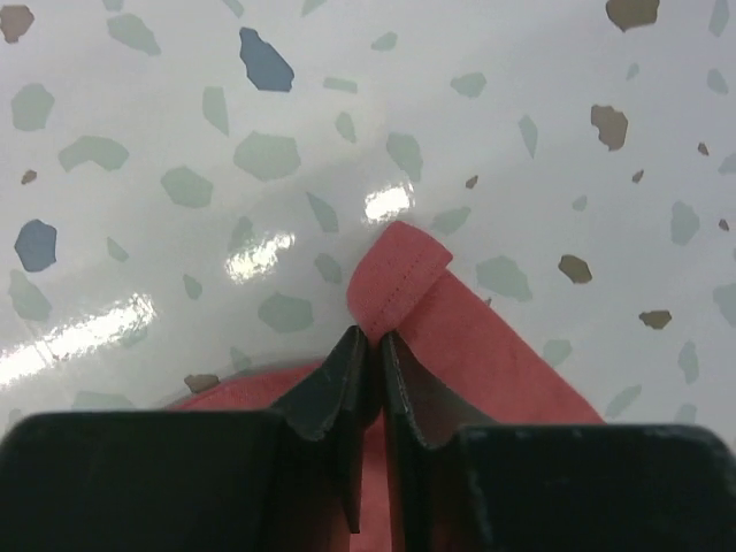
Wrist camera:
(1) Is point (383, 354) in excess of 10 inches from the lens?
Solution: No
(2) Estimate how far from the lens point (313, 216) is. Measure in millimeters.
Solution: 146 millimeters
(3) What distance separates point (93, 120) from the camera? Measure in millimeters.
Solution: 133 millimeters
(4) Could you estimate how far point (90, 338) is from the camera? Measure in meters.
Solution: 0.141 meters
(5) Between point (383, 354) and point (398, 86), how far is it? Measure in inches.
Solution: 3.3 inches
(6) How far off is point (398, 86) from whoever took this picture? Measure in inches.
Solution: 5.7 inches
